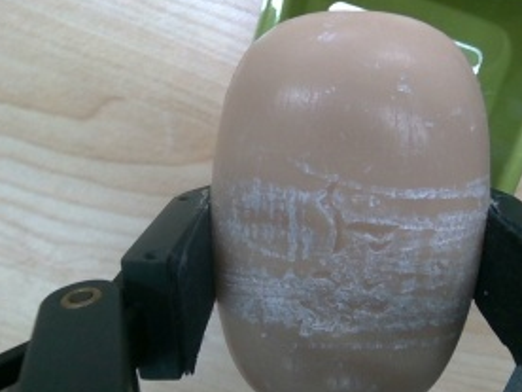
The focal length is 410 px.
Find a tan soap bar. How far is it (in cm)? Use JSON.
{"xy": [352, 213], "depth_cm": 7.3}
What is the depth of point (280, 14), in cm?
12.6
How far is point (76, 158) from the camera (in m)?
0.17
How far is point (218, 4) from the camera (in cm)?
15.3
